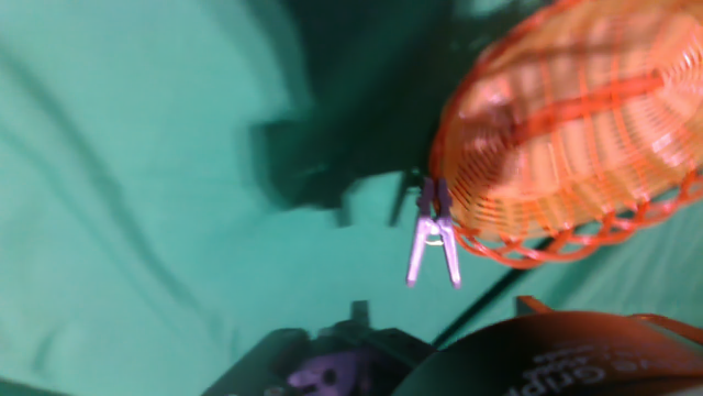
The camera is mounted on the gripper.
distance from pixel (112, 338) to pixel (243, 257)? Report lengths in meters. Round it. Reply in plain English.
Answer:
The segment joining pixel (112, 338) and pixel (243, 257) has a length of 0.09 meters.
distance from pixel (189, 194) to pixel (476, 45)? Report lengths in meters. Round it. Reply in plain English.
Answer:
The segment joining pixel (189, 194) and pixel (476, 45) has a length of 0.17 meters.
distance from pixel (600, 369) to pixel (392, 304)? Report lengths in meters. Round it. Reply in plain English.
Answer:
The segment joining pixel (600, 369) and pixel (392, 304) has a length of 0.26 meters.
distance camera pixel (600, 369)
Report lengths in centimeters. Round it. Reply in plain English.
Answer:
From where the picture was taken, pixel (600, 369) is about 8 centimeters away.
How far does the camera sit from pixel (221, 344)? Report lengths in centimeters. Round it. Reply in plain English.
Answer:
The estimated depth of pixel (221, 344) from the camera is 31 centimeters.
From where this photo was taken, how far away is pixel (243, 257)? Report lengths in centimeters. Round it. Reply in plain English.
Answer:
Measured from the camera, pixel (243, 257) is 29 centimeters away.
